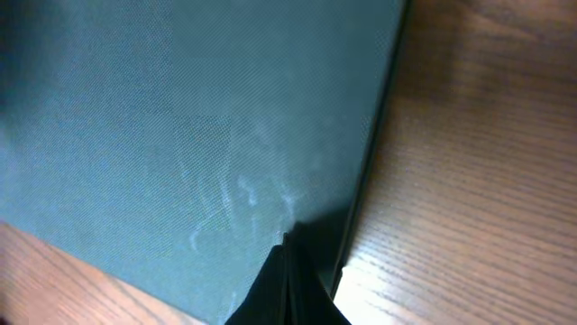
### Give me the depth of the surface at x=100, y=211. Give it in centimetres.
12.7 centimetres

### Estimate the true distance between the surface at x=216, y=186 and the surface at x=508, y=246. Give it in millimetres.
147 millimetres

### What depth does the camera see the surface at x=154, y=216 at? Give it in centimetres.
12.0 centimetres

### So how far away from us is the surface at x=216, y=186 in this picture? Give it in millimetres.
112 millimetres

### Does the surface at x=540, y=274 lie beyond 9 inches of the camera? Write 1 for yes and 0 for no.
0

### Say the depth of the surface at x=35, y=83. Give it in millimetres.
130 millimetres

